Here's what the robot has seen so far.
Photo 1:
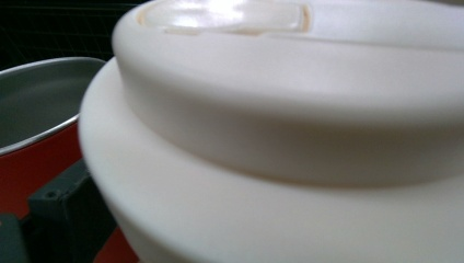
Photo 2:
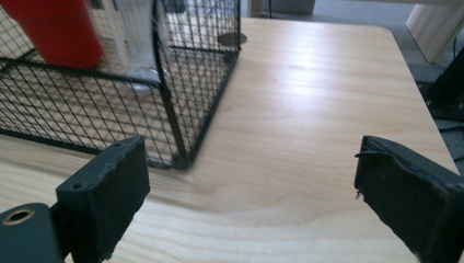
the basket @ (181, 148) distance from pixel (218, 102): 106 mm
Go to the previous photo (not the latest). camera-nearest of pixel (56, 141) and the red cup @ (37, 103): pixel (56, 141)
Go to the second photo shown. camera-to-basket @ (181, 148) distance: 188 mm
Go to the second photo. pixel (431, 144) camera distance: 230 mm
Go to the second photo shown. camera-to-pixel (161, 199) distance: 201 mm
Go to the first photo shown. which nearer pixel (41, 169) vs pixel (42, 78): pixel (41, 169)
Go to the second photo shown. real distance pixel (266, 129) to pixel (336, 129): 73 mm
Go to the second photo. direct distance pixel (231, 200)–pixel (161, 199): 59 mm
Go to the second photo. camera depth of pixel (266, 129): 250 mm
